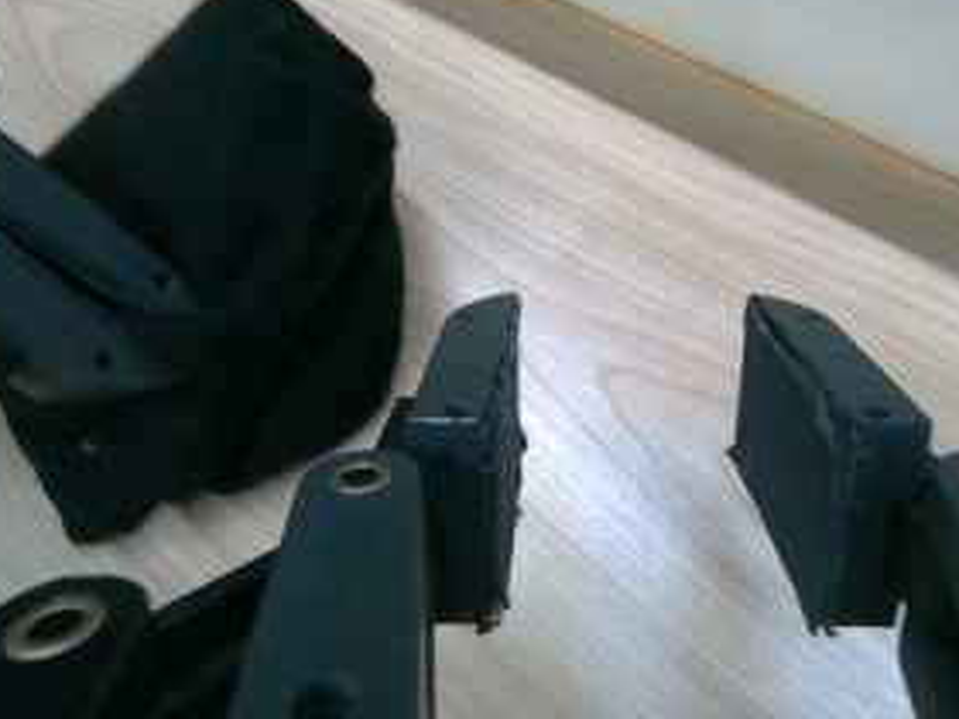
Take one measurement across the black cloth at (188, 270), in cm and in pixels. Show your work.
Physical span ≈ 7.4 cm
Edge pixels: (63, 143), (348, 434)
Apparent span = √((348 - 63)² + (434 - 143)²) = 407 px
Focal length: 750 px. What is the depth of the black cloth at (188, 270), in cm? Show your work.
Distance from the camera = focal length · physical span / apparent span = 750 · 7.4 / 407 = 13.6 cm
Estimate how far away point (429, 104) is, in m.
0.191
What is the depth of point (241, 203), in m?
0.124
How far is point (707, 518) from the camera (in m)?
0.132
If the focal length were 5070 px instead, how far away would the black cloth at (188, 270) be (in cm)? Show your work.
Distance from the camera = focal length · physical span / apparent span = 5070 · 7.4 / 407 = 92.2 cm
